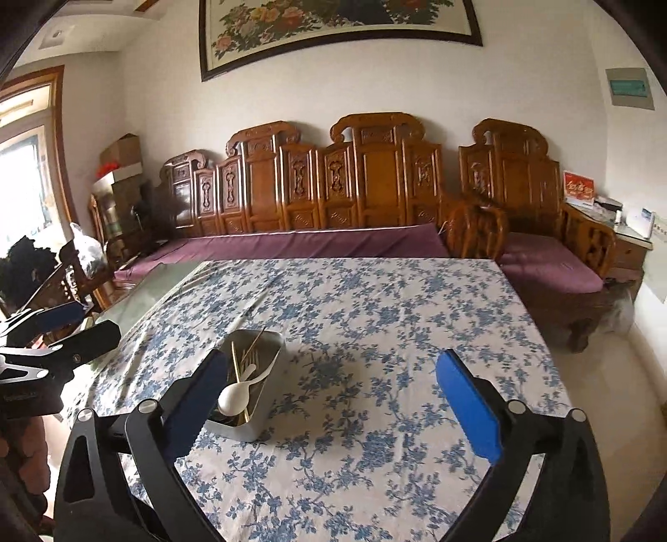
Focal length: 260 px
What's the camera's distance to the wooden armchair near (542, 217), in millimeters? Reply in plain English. Looking through the camera, the wooden armchair near (542, 217) is about 1102 mm away.
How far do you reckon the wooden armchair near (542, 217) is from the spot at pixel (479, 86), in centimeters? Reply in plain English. The direct distance between the wooden armchair near (542, 217) and the spot at pixel (479, 86) works out to 84.8 cm.
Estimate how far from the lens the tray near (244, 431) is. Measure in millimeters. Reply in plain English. Looking through the camera, the tray near (244, 431) is about 307 mm away.
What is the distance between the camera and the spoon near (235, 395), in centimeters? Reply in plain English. The spoon near (235, 395) lies at roughly 35.6 cm from the camera.
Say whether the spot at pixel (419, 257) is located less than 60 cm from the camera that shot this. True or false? False.
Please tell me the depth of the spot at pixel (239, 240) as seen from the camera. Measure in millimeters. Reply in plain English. The camera is separated from the spot at pixel (239, 240) by 1450 mm.
